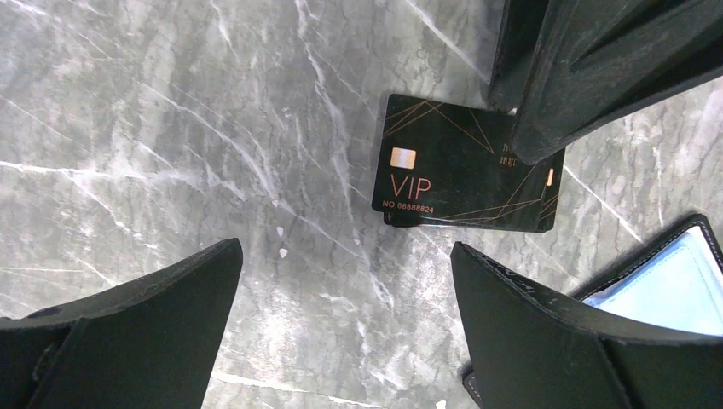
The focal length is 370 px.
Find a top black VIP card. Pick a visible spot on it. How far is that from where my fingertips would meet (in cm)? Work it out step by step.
Where the fingertips would meet: at (345, 250), depth ≈ 14.9 cm
Top black VIP card: at (455, 181), depth ≈ 17.6 cm
Ahead = object depth − fingertip depth = 17.6 − 14.9 = 2.7 cm
Right of the fingertips ≈ 5.2 cm
Down from the fingertips ≈ -3.0 cm
Distance = √(ahead² + right² + down²) = √(2.7² + 5.2² + (-3.0)²) = 6.6 cm
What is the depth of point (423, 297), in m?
0.189
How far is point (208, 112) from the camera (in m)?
0.162
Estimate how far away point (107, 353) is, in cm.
7.1
